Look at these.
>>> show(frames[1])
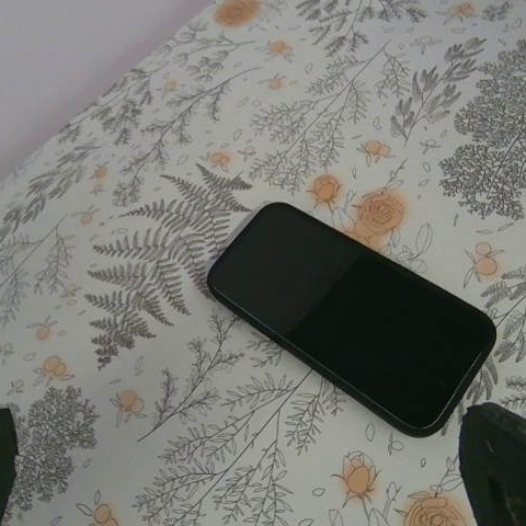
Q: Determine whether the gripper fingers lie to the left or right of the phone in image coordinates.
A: Left
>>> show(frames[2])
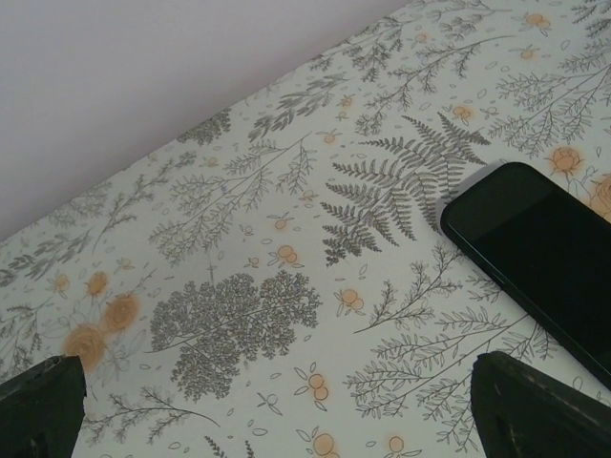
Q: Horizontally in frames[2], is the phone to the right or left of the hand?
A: Right
